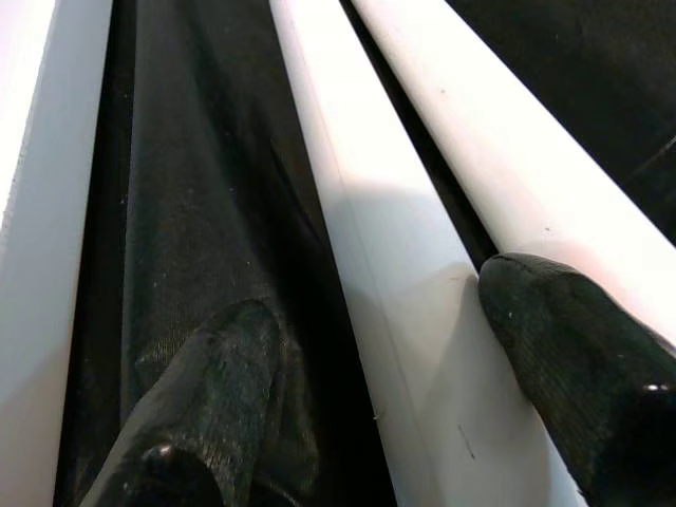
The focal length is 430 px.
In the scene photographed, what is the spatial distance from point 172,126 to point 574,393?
14.3 cm

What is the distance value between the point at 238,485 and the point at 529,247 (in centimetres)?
8.5

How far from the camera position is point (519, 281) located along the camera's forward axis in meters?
0.084

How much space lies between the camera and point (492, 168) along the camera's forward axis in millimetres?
123

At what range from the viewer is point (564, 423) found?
67 mm

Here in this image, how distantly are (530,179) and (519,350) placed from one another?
2.16 inches

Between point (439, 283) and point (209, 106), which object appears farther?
point (209, 106)

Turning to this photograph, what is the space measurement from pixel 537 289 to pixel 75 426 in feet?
0.361

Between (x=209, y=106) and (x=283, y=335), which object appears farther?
(x=209, y=106)

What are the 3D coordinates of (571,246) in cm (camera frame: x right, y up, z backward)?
(5.6, 0.1, -10.2)

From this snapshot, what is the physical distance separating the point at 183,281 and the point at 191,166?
0.044 meters

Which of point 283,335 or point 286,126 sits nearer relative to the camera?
point 283,335

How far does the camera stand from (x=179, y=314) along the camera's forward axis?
10.9 cm

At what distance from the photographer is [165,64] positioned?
0.547 ft

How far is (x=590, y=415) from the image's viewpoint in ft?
0.203

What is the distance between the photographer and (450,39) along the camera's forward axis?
5.93 inches

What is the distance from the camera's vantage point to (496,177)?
12.1 cm

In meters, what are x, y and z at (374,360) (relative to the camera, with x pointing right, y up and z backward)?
(0.009, -0.026, -0.101)

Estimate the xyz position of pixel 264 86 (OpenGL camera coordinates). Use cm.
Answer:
(-2.9, 6.5, -16.8)

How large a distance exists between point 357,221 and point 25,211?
0.280 ft

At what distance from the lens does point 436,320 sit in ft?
0.320
